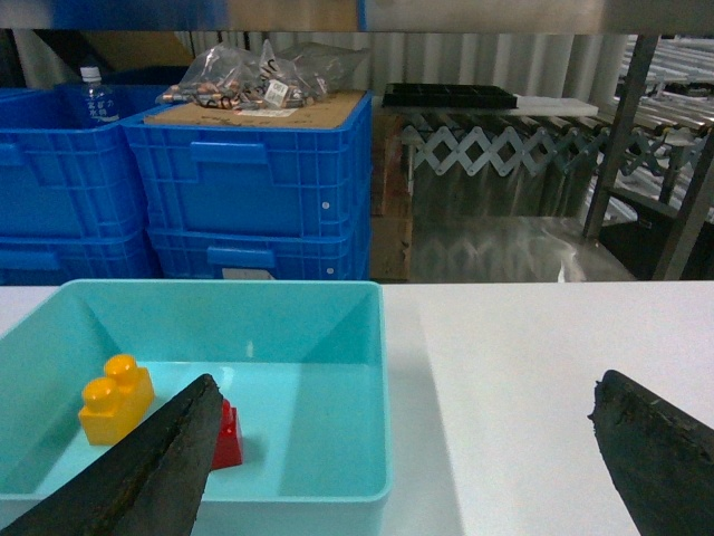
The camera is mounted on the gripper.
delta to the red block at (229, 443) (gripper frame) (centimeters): left: 12, down: 22 and forward: 16
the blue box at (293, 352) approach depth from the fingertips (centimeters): 29
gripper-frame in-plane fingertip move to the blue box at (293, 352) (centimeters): left: 9 and down: 24
